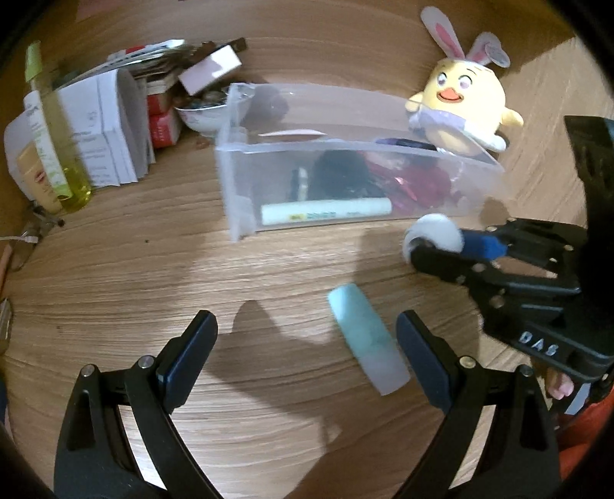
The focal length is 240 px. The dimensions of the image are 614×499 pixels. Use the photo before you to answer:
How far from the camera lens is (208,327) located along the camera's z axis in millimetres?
99

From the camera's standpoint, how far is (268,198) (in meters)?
0.150

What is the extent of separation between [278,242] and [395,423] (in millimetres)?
148

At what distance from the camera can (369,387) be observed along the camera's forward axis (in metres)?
0.115

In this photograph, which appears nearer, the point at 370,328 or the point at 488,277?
the point at 488,277

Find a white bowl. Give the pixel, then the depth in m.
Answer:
[202,113], 0.219 m

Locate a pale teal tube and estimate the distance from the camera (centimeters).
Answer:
(365, 338), 12.2 centimeters

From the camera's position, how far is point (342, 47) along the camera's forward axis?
0.865 ft

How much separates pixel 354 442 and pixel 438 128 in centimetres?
35.0

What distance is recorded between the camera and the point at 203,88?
0.215m

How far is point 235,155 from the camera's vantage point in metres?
0.114

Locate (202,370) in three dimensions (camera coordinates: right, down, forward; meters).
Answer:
(-0.059, 0.070, 0.112)

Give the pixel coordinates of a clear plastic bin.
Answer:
(238, 169)

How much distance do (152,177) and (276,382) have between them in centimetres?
24.0

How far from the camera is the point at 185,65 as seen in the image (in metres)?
0.198

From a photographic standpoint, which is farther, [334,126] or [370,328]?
[334,126]

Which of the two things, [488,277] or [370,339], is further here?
[370,339]

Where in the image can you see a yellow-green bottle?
[58, 154]

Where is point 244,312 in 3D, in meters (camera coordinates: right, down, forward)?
(-0.038, 0.039, 0.138)

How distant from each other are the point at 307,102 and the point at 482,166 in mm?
199

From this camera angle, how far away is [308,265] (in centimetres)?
16.5
